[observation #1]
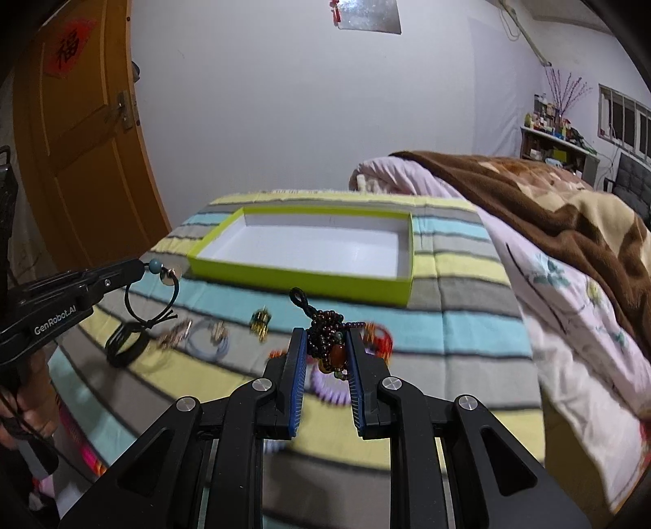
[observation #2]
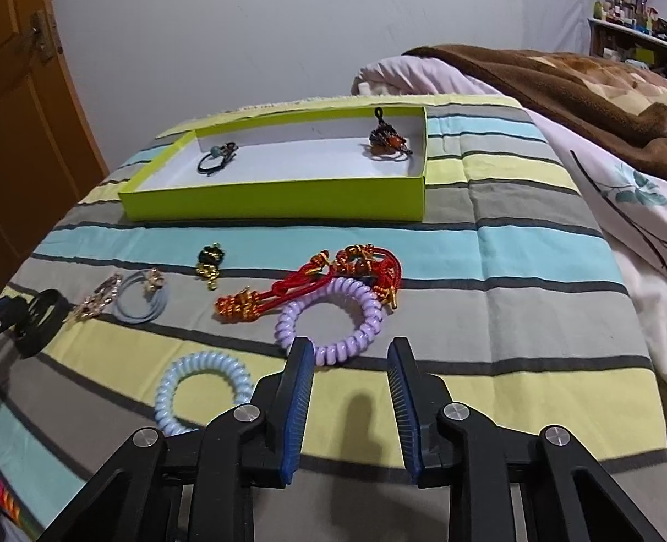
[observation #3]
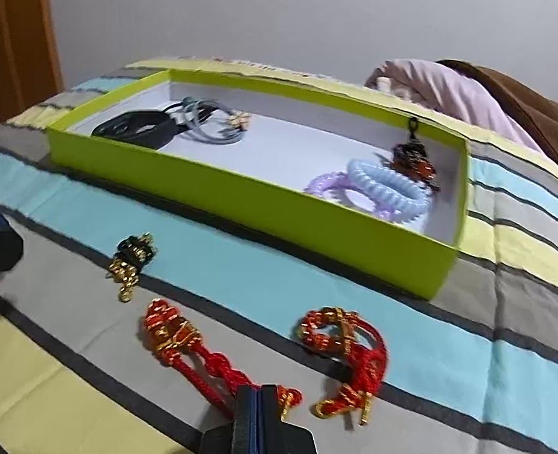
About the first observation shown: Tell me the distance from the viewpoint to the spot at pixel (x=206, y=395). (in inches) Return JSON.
{"answer_in": 7.0}
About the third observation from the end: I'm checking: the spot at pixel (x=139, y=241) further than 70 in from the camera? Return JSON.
{"answer": false}
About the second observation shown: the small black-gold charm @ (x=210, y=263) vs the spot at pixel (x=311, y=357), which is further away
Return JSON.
{"answer": "small black-gold charm @ (x=210, y=263)"}
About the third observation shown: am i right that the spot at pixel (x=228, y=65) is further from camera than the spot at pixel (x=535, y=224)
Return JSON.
{"answer": true}
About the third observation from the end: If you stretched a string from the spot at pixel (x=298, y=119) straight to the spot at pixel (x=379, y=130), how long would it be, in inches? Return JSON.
{"answer_in": 18.8}
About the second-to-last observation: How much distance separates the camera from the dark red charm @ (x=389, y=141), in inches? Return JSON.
{"answer_in": 11.1}
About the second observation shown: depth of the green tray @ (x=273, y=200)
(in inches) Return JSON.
{"answer_in": 9.1}
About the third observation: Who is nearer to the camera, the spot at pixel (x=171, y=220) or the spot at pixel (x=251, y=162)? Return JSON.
{"answer": "spot at pixel (x=171, y=220)"}
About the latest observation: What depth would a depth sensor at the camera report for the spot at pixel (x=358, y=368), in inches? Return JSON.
{"answer_in": 4.9}
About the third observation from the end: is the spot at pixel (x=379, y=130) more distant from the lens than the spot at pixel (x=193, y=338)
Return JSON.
{"answer": true}
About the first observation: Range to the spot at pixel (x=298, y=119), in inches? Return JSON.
{"answer_in": 45.0}
